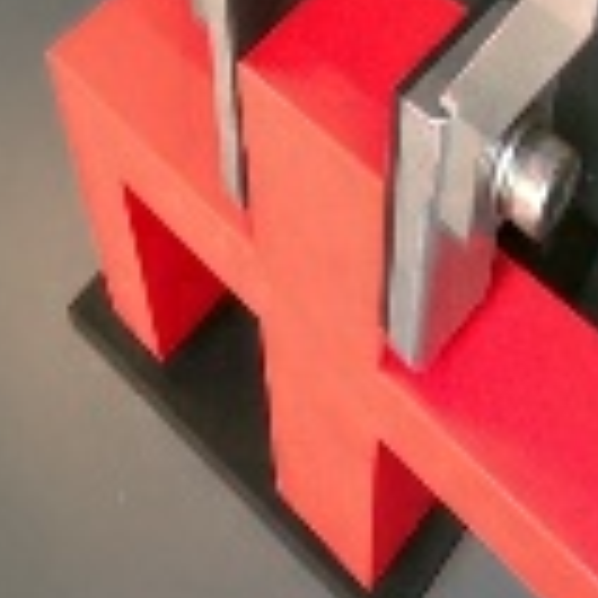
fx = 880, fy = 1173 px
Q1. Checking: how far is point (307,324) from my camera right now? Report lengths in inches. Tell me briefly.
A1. It's about 6.4 inches away.

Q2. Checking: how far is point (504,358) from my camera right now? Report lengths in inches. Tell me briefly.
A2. It's about 5.9 inches away.

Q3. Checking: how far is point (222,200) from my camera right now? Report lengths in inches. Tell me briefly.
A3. It's about 6.7 inches away.

